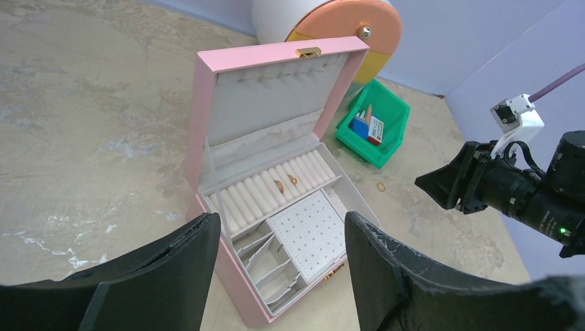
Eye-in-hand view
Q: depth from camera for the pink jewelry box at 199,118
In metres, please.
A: Around 0.280 m.
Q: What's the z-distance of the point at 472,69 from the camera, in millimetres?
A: Around 926 mm.
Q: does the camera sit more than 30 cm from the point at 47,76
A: Yes.
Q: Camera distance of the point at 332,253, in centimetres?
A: Around 40.3 cm.
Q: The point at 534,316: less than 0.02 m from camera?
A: No.
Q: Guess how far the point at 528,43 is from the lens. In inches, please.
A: Around 31.8 in.
